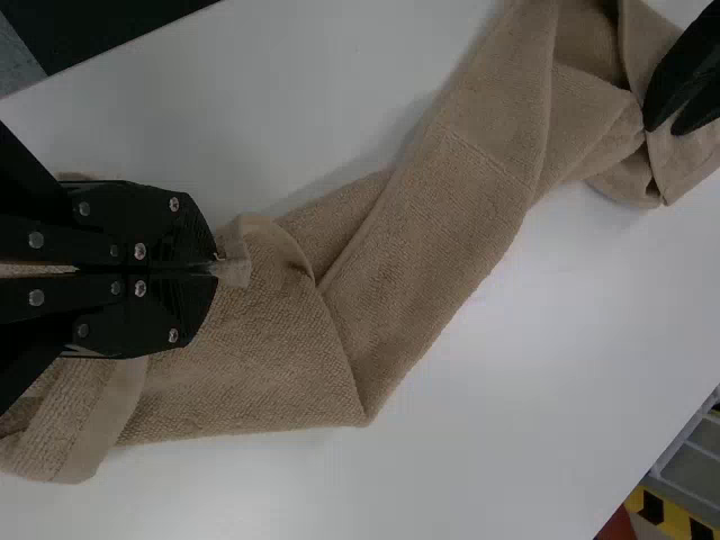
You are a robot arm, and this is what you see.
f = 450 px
Depth to the point at x=89, y=522, please. (Unit: cm) Round it. Reply in plain English. Answer: About 24 centimeters from the camera.
How far away from the viewer does the point at x=516, y=278 sit (cm)? Round it. Reply in plain English. Answer: Close to 37 centimeters.
Can you tell me which is farther away, the point at x=187, y=39 or the point at x=392, y=402? Reply in plain English. Answer: Looks like the point at x=392, y=402.
does the point at x=663, y=142 sit closer to the lens than the point at x=258, y=255 does Answer: No
What is the depth value of the point at x=630, y=187 (cm)? Round it. Reply in plain English. Answer: 39 centimeters, roughly.
The point at x=663, y=142 is how far from the point at x=630, y=187 (cm)? Round it. Reply in plain English. Answer: I get 5 centimeters.
distance the point at x=516, y=278 and the point at x=392, y=402
(Unit: cm) Round it. Reply in plain English. Answer: ~14 centimeters
